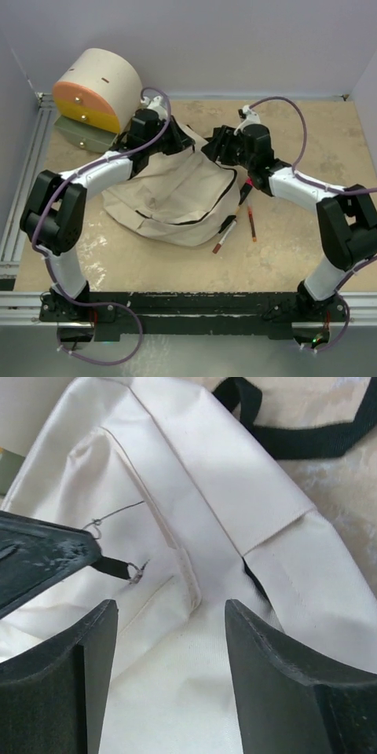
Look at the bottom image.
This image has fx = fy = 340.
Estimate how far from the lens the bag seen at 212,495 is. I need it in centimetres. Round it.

Looking through the camera, the bag seen at 212,495 is about 23 cm away.

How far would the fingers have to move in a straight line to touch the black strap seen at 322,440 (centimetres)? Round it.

The gap from the gripper tips to the black strap seen at 322,440 is around 18 cm.

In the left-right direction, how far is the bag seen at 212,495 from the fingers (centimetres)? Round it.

To line the gripper up with the bag seen at 212,495, it needs to move 3 cm right.

